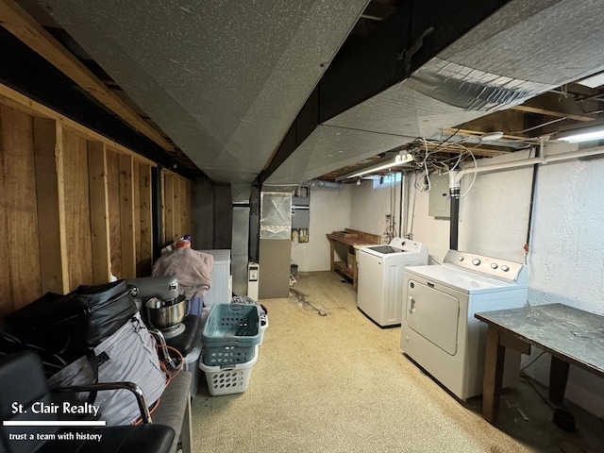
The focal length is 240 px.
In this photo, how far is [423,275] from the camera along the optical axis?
2.31m

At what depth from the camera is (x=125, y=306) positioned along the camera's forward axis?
1152 millimetres

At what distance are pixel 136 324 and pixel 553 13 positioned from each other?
68.9 inches

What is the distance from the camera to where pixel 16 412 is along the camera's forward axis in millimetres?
752

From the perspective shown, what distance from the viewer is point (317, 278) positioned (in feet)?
16.7

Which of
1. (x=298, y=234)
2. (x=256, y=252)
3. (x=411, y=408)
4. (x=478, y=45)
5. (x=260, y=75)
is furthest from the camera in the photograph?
(x=298, y=234)

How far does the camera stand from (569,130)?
1.63 metres

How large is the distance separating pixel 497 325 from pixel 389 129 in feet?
5.04

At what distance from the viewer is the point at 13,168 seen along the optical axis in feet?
3.82

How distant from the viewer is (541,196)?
2127mm

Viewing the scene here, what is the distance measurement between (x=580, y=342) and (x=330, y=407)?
162 centimetres

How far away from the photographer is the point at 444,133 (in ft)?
5.95

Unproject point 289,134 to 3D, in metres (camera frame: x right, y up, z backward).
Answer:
(-0.09, 0.63, -1.66)

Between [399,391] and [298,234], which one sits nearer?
[399,391]

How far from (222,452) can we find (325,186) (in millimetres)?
4450

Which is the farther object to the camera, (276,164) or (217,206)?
(217,206)

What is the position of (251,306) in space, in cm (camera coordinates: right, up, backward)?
(-51, -80, -242)

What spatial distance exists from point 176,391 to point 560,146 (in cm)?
324

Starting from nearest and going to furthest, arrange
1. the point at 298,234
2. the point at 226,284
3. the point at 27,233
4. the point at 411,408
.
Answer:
the point at 27,233
the point at 411,408
the point at 226,284
the point at 298,234

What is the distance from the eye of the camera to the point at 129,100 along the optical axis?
1403 mm

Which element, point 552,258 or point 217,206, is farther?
point 217,206

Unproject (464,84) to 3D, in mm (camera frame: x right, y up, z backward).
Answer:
(503, 439, -744)

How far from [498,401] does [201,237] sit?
4.48 metres
